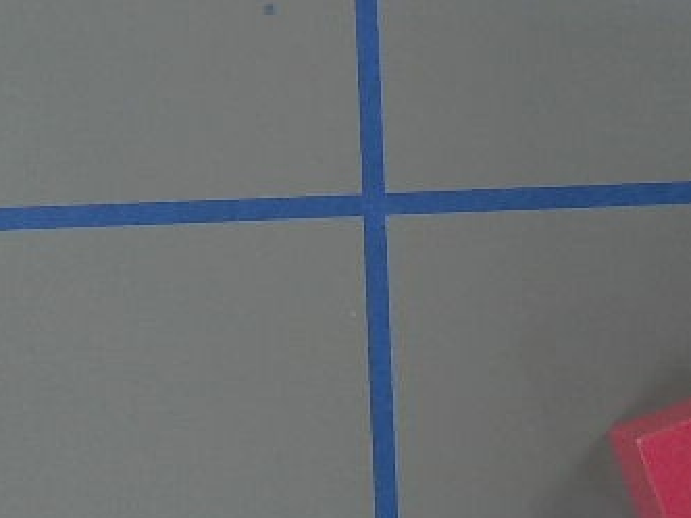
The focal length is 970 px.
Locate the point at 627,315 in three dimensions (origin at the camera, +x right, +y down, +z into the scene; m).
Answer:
(0.126, 0.025, 0.426)

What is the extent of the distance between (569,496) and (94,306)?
0.738 ft

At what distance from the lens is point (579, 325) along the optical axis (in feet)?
1.40

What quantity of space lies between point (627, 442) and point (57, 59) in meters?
0.30

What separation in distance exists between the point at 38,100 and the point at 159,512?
190 mm

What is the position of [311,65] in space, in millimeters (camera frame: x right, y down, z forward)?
(-15, -87, 437)

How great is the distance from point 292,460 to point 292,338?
0.05m

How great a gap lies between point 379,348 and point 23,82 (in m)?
0.20

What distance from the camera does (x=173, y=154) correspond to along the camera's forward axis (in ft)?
1.43

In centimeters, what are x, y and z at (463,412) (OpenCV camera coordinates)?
(5.2, 6.8, 42.4)

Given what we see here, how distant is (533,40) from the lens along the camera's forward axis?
0.44 metres

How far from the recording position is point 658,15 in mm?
435

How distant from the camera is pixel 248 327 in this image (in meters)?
0.43

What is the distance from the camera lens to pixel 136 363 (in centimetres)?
42.9

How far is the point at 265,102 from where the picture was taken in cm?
43.7

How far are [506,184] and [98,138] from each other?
7.22 inches

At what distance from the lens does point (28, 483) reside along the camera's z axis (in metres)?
0.43

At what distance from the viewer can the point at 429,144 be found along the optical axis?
0.43 metres
